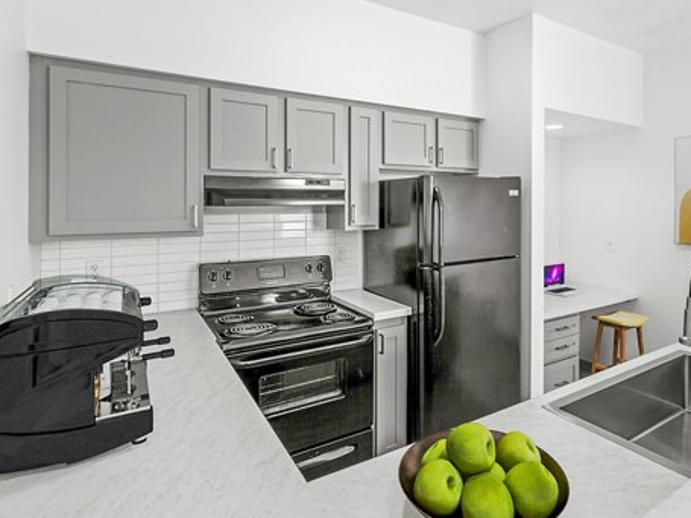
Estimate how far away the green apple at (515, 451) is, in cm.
75.0
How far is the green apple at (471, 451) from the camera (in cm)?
71.2
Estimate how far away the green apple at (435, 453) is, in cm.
78.3
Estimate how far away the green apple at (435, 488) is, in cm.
68.7
